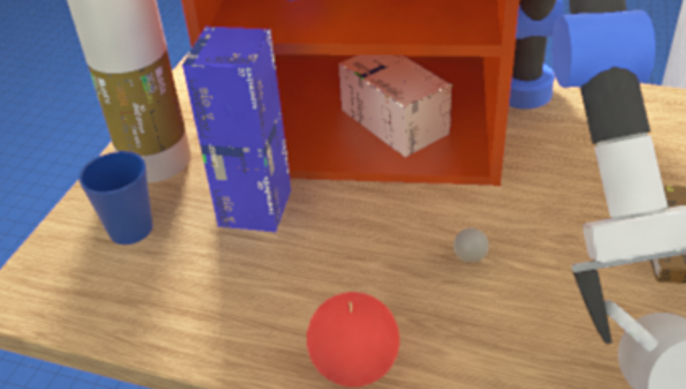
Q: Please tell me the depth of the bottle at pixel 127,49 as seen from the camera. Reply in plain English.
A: Around 0.778 m.
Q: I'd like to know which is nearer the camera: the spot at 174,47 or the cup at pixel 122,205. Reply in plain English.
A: It looks like the cup at pixel 122,205 is nearer.
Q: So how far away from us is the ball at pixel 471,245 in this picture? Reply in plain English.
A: Approximately 0.751 m.
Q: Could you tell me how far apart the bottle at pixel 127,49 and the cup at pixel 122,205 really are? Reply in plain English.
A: The distance is about 0.162 m.
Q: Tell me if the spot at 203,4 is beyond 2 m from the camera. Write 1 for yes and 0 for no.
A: 0
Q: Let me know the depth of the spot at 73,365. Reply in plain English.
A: It's about 0.736 m away.
